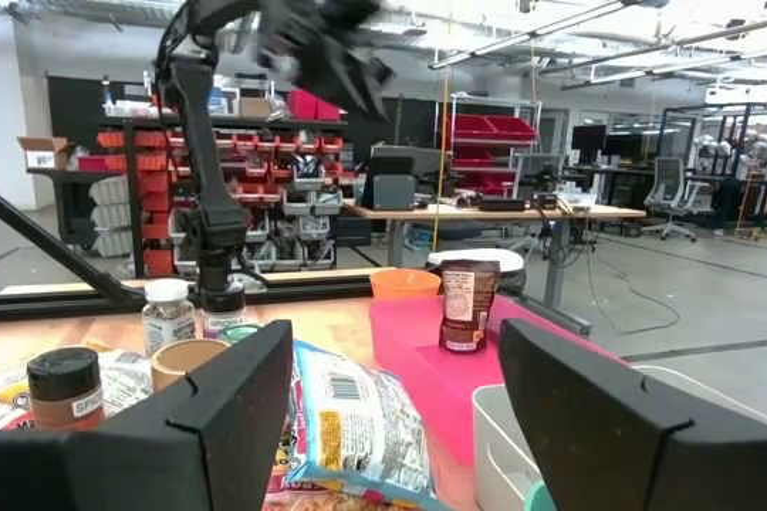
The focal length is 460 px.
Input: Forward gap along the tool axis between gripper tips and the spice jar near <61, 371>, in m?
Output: 0.17 metres.
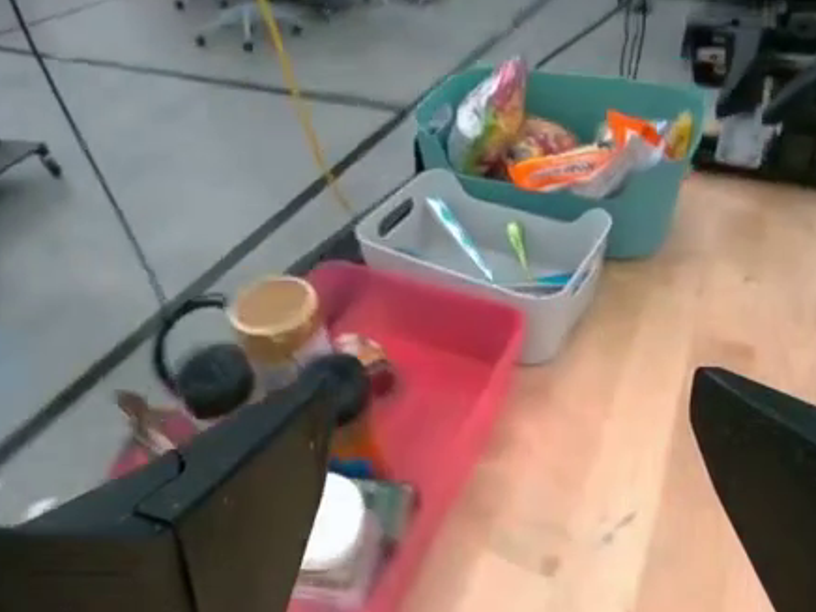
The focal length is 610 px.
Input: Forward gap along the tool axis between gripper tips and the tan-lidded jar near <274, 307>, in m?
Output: 0.27 metres.
